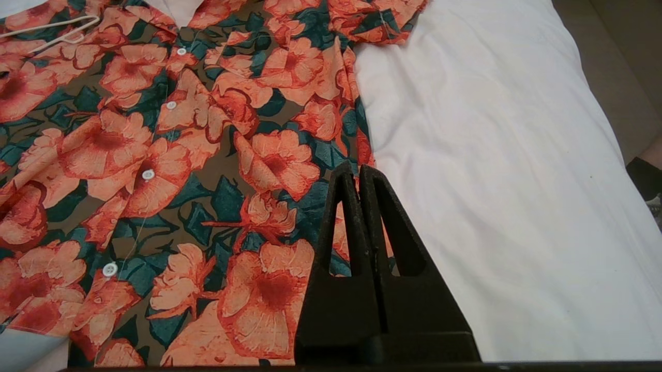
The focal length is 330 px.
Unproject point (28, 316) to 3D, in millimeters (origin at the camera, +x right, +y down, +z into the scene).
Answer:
(-252, 105, 274)

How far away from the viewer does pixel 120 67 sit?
0.455 m

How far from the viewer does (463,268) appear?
0.931 feet

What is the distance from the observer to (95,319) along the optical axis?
274 mm

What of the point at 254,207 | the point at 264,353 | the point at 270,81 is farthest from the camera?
the point at 270,81

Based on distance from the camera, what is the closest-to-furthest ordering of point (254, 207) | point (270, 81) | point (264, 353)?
point (264, 353), point (254, 207), point (270, 81)

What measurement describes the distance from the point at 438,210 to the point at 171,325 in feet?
0.834

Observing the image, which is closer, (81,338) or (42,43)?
(81,338)

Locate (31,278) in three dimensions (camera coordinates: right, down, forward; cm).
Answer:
(-27.2, 8.0, 29.7)

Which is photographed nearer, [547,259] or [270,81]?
[547,259]

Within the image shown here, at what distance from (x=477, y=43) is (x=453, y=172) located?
21.9 cm

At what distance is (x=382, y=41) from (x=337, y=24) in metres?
0.077

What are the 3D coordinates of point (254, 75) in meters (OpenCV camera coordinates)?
(-0.103, -0.149, 0.435)

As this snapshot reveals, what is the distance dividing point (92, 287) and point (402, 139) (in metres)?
0.326

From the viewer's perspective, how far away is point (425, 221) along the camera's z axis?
30.8 cm

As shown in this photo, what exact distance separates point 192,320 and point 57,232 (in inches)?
6.74

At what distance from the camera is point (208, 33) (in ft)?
1.576

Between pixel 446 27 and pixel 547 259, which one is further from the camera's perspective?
pixel 446 27

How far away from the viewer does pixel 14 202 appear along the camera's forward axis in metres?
0.333

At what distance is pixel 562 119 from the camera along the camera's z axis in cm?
37.2

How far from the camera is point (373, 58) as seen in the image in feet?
1.408

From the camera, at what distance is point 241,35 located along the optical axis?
1.590ft

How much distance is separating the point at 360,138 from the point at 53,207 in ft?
1.058
